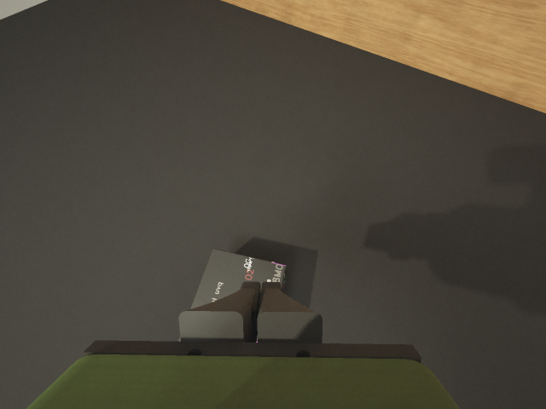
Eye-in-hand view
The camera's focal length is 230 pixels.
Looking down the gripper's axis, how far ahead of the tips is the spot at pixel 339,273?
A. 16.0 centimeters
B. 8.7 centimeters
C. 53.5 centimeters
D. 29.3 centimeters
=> A.
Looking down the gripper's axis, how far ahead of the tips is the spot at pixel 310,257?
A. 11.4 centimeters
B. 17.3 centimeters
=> B.
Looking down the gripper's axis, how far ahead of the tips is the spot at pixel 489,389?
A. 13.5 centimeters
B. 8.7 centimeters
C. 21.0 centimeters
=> B.
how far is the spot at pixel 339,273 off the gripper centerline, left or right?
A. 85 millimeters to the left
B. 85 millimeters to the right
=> B.
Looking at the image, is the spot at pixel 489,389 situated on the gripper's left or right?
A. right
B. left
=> A.
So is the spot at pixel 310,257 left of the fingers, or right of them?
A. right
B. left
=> A.
